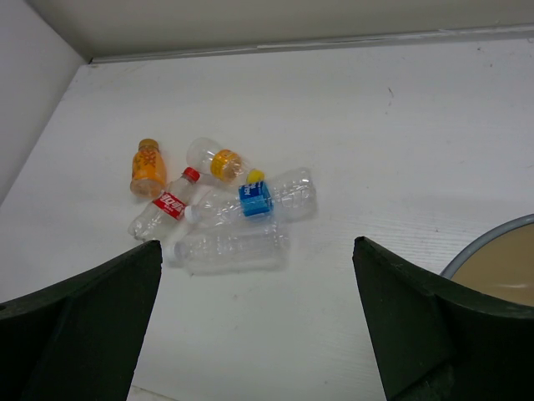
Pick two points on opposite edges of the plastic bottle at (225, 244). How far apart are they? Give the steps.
Physical size ≈ 8.0 cm
Edges: (224, 226), (228, 272)
Apparent size = √((228 − 224)² + (272 − 226)²) = 46 px
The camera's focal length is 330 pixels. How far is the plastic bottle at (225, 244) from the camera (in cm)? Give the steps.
Distance = focal length × physical size / apparent size = 330 × 8.0 / 46 = 57.4 cm
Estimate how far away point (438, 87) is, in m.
0.588
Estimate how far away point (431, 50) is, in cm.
62.6
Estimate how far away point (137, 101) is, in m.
0.789
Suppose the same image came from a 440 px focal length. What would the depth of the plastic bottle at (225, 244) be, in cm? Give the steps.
Distance = focal length × physical size / apparent size = 440 × 8.0 / 46 = 76.5 cm
